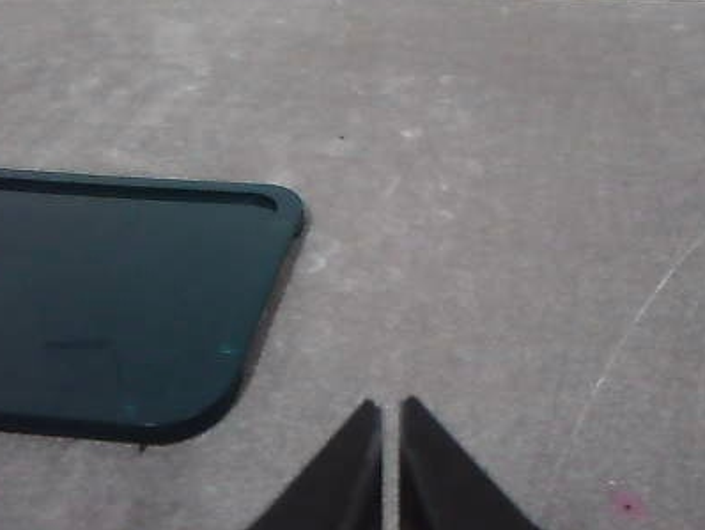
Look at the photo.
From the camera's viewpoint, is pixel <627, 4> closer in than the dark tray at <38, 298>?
nope

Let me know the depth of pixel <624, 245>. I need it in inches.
Along the camera's viewing axis, pixel <624, 245> is 14.3 in out.

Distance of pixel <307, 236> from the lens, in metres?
Along the camera's viewing axis, pixel <307, 236> is 0.376 m out.

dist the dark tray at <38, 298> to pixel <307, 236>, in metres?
As the crow flies, the dark tray at <38, 298> to pixel <307, 236> is 0.118 m.

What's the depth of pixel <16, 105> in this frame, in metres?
Along the camera's viewing axis, pixel <16, 105> is 0.499 m out.

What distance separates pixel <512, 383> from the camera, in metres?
Pixel <512, 383> lies at roughly 0.294 m from the camera.

